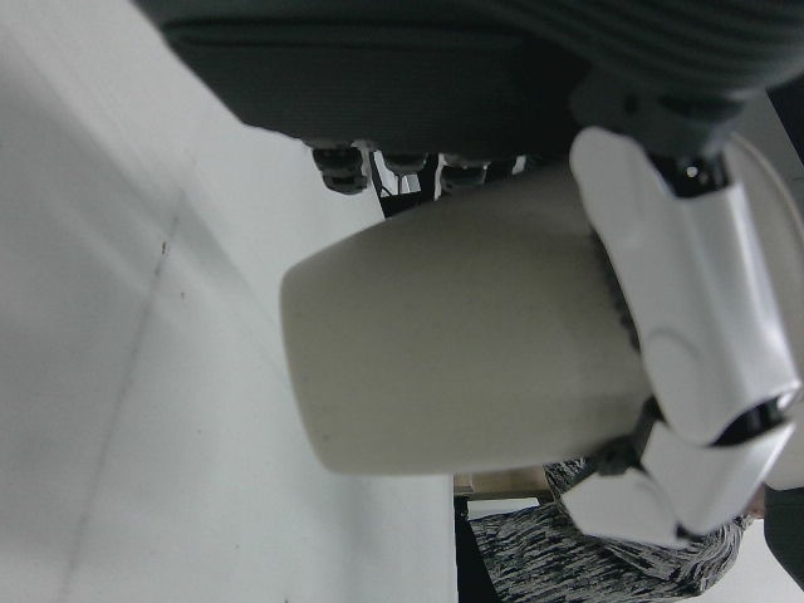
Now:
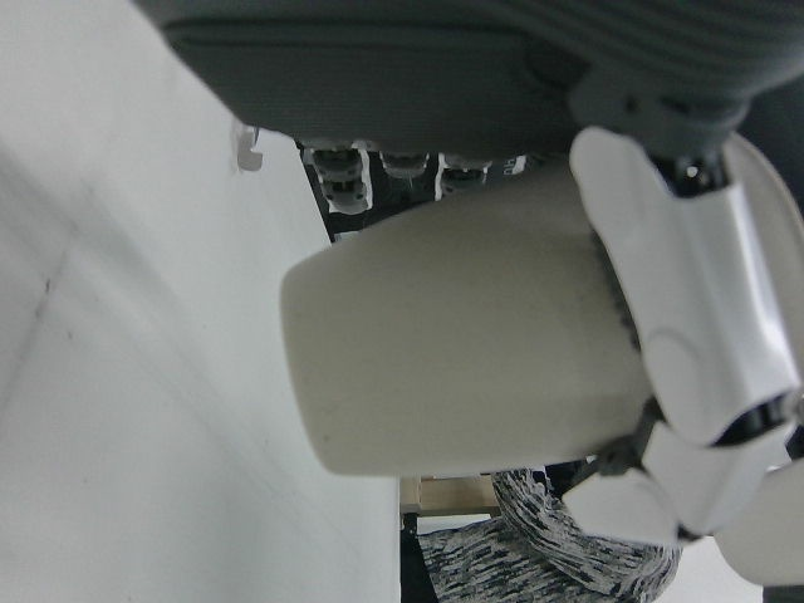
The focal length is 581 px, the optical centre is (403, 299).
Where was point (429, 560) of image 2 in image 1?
[482, 546]
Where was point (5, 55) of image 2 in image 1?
[120, 29]
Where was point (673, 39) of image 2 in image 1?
on the gripper
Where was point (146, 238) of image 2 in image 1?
[237, 210]
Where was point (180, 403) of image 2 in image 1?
[270, 372]
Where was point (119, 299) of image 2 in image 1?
[218, 268]
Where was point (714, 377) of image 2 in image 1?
moved
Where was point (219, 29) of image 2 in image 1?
on the gripper
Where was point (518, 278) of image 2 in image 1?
moved
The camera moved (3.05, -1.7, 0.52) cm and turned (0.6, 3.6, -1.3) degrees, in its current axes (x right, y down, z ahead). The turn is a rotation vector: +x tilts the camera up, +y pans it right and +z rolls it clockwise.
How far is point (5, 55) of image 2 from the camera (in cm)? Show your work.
In image 1: (120, 29)
Lens distortion: small
Corrected for the turn = (120, 29) rotated by (-0.6, -3.6, 1.3) degrees = (81, 21)
Shift in x = 81 - 5 = 76 px
Pixels from centre = 81 - 403 = -322 px
Depth = (focal length * move right - pixels from centre * move ahead) / shift = (581 * 3.05 - (-322) * 0.52) / 76 = (1772.05 - (-167.44)) / 76 = 1939.49 / 76 = 25.5 cm
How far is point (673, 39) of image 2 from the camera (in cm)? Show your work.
In image 1: it moves with the camera, so can't triangulate
Depth ≈ 6.0 cm
